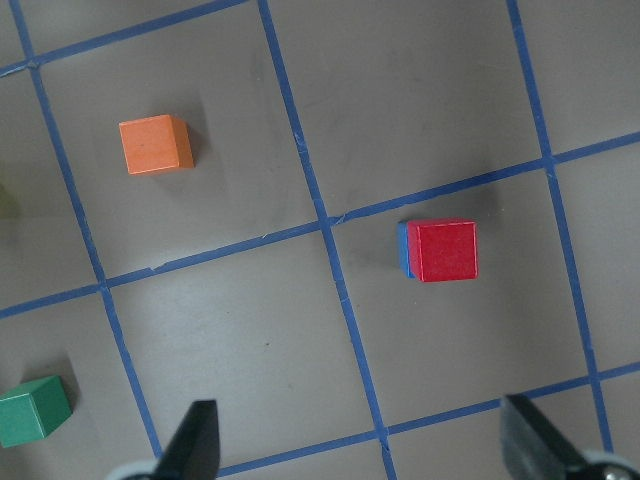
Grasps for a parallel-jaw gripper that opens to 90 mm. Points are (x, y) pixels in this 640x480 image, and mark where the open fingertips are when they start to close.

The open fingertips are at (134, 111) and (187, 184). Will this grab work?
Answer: Yes

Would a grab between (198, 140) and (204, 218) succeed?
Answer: No

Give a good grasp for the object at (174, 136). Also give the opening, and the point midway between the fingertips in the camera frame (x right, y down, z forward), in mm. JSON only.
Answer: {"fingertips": [[153, 112], [172, 181]], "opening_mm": 70, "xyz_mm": [-157, -92, 460]}

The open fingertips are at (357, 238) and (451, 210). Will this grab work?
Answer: No

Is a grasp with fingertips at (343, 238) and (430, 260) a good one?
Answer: No

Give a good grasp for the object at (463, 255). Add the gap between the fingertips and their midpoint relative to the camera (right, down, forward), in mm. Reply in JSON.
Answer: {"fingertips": [[399, 251], [479, 244]], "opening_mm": 71, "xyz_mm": [105, 7, 416]}

